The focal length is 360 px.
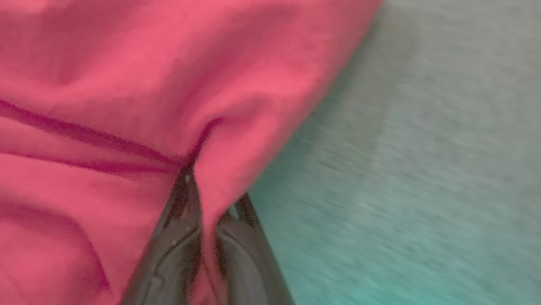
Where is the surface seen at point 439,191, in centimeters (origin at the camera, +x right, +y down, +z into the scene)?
(4.4, 1.0, 10.4)

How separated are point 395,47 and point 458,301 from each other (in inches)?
3.14

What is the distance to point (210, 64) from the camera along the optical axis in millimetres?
88

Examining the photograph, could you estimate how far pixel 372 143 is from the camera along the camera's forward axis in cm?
11.0

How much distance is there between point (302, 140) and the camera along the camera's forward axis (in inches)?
4.35

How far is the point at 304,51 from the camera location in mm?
85

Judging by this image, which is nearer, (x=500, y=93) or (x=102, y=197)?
(x=102, y=197)

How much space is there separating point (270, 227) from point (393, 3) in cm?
9.8

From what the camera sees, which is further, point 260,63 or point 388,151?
point 388,151

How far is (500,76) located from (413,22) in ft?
0.108

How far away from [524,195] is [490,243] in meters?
0.017

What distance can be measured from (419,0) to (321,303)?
4.53 inches

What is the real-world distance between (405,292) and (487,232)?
0.027 m

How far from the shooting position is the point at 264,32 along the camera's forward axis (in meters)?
0.087

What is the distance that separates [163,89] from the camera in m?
0.086

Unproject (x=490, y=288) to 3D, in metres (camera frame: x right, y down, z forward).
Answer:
(0.051, 0.032, 0.093)

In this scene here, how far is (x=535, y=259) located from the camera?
0.096 metres

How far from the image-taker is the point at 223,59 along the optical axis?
0.089 m

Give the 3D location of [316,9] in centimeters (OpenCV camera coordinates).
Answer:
(1.0, -3.3, 8.4)

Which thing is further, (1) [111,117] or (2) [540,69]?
(2) [540,69]

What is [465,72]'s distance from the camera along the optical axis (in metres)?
0.124
